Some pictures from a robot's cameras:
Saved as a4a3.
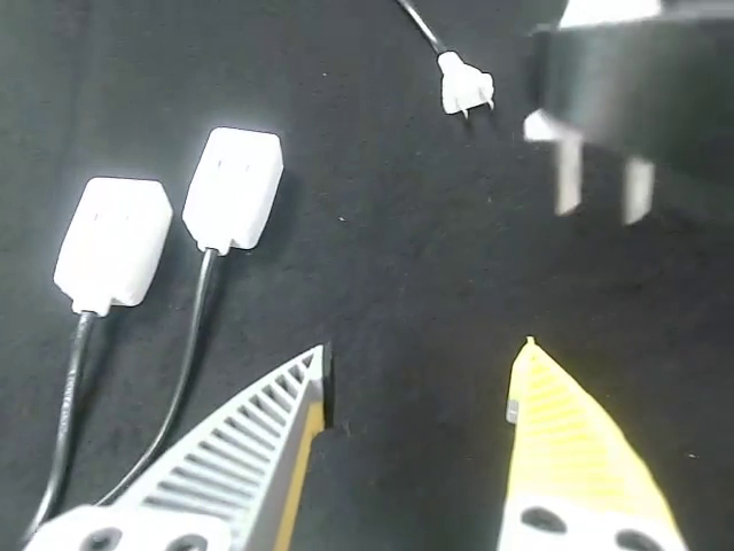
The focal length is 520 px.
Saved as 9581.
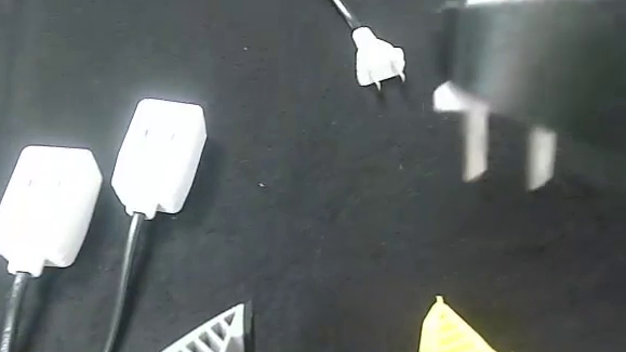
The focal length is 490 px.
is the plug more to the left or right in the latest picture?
Left.
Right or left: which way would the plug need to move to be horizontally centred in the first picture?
Right.
